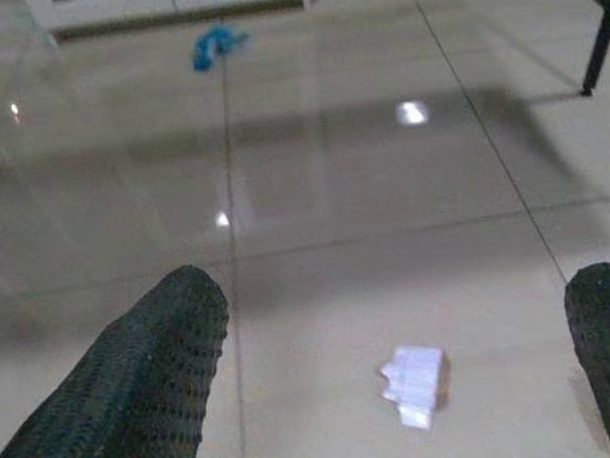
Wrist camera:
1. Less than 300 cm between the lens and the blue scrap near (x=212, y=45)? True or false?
True
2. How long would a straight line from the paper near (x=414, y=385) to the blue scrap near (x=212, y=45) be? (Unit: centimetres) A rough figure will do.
The Euclidean distance from the paper near (x=414, y=385) to the blue scrap near (x=212, y=45) measures 100 cm.
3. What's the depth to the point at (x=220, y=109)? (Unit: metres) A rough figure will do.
The point at (x=220, y=109) lies at roughly 1.23 m from the camera.
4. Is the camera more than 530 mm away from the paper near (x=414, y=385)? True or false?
True
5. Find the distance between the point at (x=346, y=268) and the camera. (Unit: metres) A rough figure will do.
In this image, the depth of the point at (x=346, y=268) is roughly 0.90 m.
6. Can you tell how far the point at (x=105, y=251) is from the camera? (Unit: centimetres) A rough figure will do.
From the lens, the point at (x=105, y=251) is about 99 cm away.
